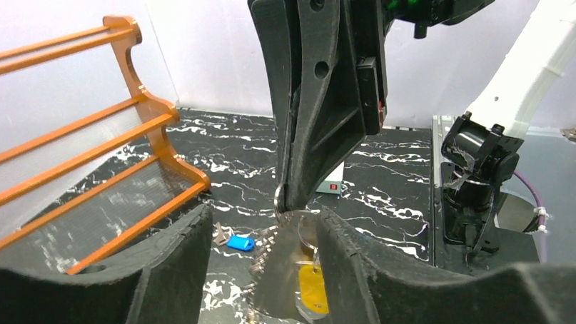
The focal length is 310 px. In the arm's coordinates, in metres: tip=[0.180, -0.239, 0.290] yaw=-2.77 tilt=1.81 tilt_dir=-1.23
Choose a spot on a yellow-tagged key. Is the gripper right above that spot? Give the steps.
Yellow-tagged key: at (312, 281)
Where the gripper would land: (270, 266)
Gap right in the picture ≈ 0.023 m
Gap up in the picture ≈ -0.007 m
Picture right, in the arm's axes = (cos(yaw), sin(yaw)) = (cos(-2.77), sin(-2.77)) = (-0.932, -0.363)
Picture up, in the arm's axes = (-sin(yaw), cos(yaw)) = (0.363, -0.932)
Move = gap right × picture right + gap up × picture up = 0.023 × (-0.932, -0.363) + (-0.007) × (0.363, -0.932) = (-0.024, -0.002) m
Goal = tip + move = (0.180, -0.239) + (-0.024, -0.002) = (0.156, -0.241) m
Length of the move = √((-0.024)² + (-0.002)²) = 0.024 m
Lined up (within 0.02 m)? 0.024 ≥ 0.02, so no
